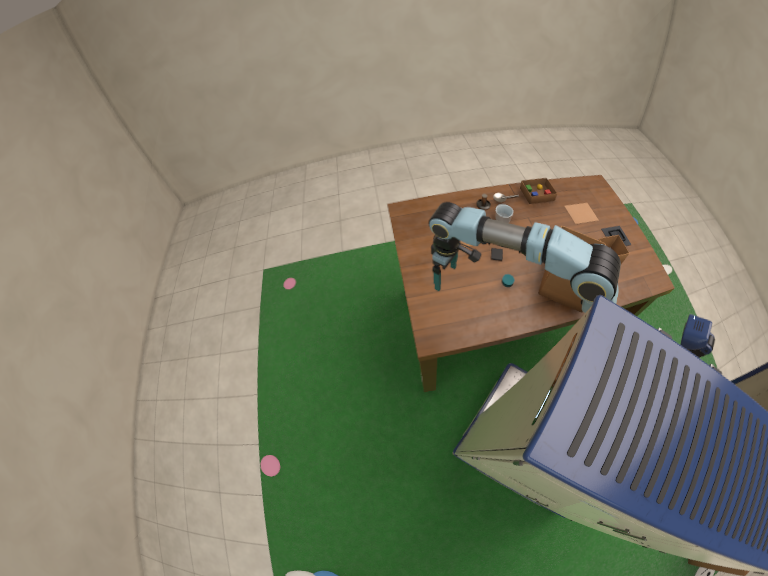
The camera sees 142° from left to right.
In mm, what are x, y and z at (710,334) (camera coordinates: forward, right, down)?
(494, 877, 125)

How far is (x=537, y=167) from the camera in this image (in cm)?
257.0

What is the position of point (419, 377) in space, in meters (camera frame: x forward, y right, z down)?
(1.792, 0.212, 0.533)

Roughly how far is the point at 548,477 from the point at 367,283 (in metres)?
1.92

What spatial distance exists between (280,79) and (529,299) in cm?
261.9

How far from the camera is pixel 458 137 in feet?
9.65

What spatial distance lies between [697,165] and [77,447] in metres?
6.26

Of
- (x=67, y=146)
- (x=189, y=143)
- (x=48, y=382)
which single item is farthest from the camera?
(x=189, y=143)

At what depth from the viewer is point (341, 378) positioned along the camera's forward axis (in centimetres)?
185.8

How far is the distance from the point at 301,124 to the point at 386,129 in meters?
0.84

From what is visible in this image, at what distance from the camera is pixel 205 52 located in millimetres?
1779

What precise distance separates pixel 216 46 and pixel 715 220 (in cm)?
521.7

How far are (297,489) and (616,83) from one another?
4821mm

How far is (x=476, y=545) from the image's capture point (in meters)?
1.23

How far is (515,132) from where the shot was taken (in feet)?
9.50

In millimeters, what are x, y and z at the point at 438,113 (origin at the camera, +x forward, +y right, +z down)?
(2726, 542, -1737)

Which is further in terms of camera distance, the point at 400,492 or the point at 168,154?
the point at 168,154

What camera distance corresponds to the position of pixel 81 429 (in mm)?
1282

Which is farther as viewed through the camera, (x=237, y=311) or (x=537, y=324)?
(x=237, y=311)

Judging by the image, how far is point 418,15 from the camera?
1.85m

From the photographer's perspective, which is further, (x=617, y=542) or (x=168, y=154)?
(x=168, y=154)

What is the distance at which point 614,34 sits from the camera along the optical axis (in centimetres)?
178.3

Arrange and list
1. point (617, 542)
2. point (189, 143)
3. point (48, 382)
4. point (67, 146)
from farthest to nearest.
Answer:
point (189, 143)
point (67, 146)
point (48, 382)
point (617, 542)
